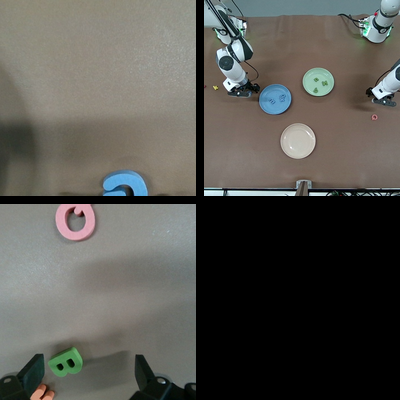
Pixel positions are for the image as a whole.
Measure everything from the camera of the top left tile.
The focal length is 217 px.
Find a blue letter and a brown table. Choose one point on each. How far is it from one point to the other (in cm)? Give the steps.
Blue letter: pixel (125, 193), depth ≈ 15.1 cm
Brown table: pixel (166, 74), depth ≈ 14.4 cm
Offset across the image ≈ 8.6 cm
Depth offset = 15.1 - 14.4 = 0.7 cm
Distance = √(offset across the image² + depth offset²) = √(8.6² + 0.7²) = 8.6 cm
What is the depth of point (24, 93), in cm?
14.7
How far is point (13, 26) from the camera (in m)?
0.142
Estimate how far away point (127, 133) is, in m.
0.149
